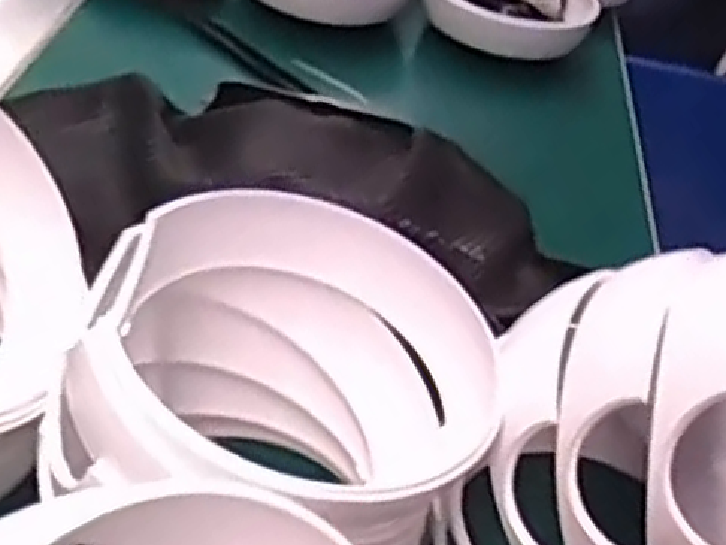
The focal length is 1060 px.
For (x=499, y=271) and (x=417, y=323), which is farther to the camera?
(x=499, y=271)

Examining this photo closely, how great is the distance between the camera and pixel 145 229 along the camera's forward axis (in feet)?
1.035

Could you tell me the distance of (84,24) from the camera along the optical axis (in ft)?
2.109

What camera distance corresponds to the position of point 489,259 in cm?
43.0

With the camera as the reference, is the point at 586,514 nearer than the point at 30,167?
Yes

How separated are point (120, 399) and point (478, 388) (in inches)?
4.33

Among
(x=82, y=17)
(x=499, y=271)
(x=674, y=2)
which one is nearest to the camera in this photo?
(x=499, y=271)

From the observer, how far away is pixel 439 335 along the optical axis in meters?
0.339

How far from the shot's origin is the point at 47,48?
2.013ft

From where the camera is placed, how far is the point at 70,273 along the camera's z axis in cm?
36.7

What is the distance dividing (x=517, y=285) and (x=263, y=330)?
0.404 feet

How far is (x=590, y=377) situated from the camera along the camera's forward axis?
29.2cm

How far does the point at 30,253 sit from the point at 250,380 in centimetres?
8.7

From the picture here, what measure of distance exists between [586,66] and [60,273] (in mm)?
432

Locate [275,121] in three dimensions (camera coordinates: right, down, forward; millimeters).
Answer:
(-38, -66, 469)

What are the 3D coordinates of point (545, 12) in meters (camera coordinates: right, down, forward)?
(0.125, -0.178, 0.719)

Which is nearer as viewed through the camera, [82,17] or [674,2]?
[82,17]

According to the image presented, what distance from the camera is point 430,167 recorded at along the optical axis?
46.5 cm

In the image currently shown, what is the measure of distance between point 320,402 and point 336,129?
6.12 inches

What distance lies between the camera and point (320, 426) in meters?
0.369

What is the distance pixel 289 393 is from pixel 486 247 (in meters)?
0.114

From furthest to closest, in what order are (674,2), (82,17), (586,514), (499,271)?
(674,2) → (82,17) → (499,271) → (586,514)

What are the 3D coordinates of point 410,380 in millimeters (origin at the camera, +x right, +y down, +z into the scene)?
(16, 36, 349)
